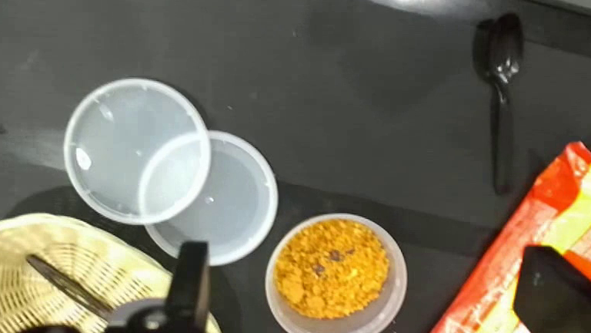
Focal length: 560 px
### Measure the black spoon at (504, 95) to the red package at (484, 311), straight line.
7.3 inches

### How far from the camera would you say the red package at (484, 311) is?
19.2 inches

### Depth estimate for the black spoon at (504, 95), please.
19.3 inches

### Range to the point at (208, 38)?
18.2 inches

### Tell me how far into the scene the point at (571, 82) sits, measured from the camera.
19.6 inches

### Need depth of the point at (299, 160) from the camera.
19.2 inches

### Estimate the camera's range to the point at (193, 293).
4.9 inches

